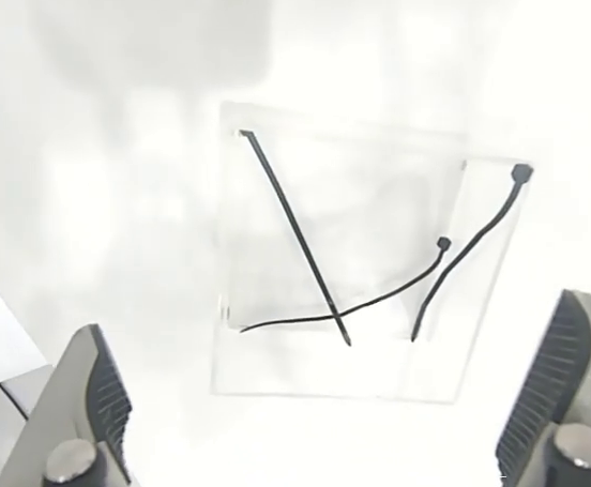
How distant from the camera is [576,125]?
0.602 ft

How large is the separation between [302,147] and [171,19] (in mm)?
59

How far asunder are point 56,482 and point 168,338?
0.136 meters

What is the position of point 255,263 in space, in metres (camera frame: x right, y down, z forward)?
(-0.016, 0.010, 0.200)

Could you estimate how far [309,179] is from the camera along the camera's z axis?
0.616ft

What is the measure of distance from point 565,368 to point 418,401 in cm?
16.0

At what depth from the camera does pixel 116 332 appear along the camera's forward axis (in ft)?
0.688

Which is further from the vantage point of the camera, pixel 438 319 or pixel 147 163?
pixel 438 319

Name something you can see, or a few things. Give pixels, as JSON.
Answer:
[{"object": "clear tray", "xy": [344, 371]}]

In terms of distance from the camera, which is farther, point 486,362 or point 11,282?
point 486,362

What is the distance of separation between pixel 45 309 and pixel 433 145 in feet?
0.564

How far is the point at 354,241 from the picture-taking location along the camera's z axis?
0.198 meters

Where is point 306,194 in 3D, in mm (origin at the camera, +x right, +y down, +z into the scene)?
(5, -17, 190)

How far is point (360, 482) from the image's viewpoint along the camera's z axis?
0.251 meters

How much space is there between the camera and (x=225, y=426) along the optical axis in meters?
0.233

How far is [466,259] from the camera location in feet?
0.664

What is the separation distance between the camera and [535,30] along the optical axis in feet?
0.563

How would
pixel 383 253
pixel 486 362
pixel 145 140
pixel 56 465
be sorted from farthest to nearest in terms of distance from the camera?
1. pixel 486 362
2. pixel 383 253
3. pixel 145 140
4. pixel 56 465
